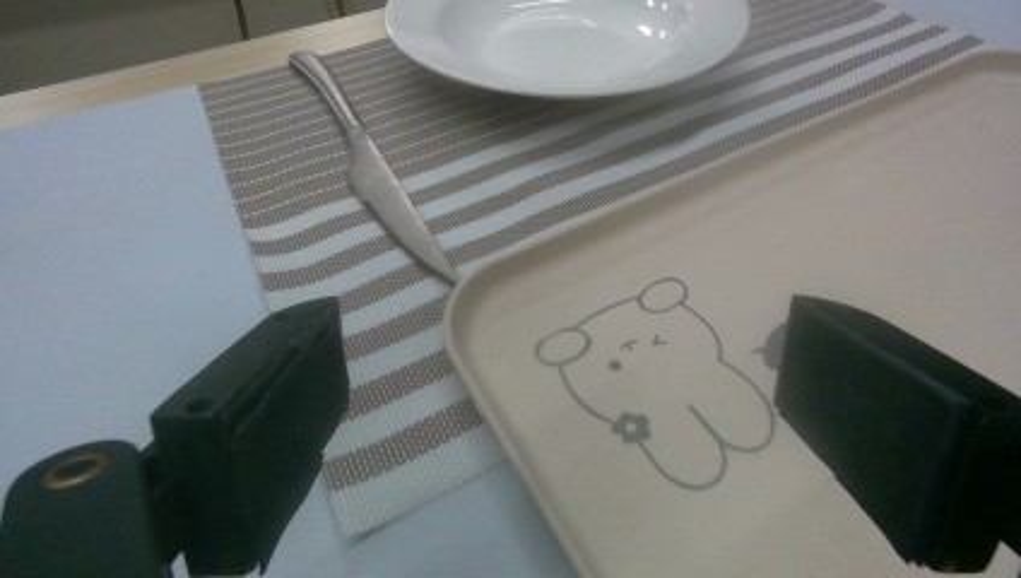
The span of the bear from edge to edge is 0.071 m.
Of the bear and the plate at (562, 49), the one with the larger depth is the plate.
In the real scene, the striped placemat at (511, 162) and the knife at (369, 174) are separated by 0.070 m, point to point.
